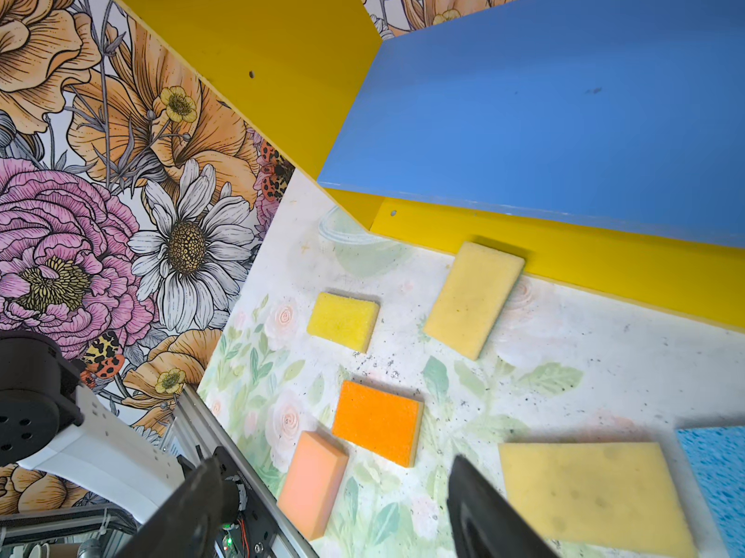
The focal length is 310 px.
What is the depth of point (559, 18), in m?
0.266
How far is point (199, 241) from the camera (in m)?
0.679
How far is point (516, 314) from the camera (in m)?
0.348
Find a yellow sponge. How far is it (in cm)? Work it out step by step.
Position in the image: (343, 318)
Edge pixels: (335, 342), (350, 298)
Apparent size = sqrt((350 - 335)**2 + (342 - 298)**2) = 46 px
True size ~ 6.7 cm
Depth = focal length * true size / apparent size = 310 * 6.7 / 46 = 45.2 cm
